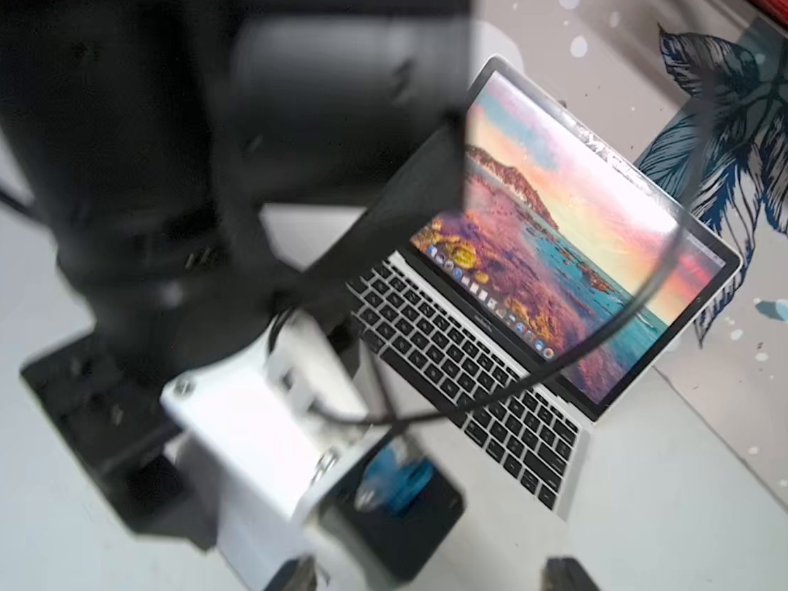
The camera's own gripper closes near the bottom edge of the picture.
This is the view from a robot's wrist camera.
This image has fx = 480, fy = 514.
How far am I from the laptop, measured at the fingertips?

16.1 inches

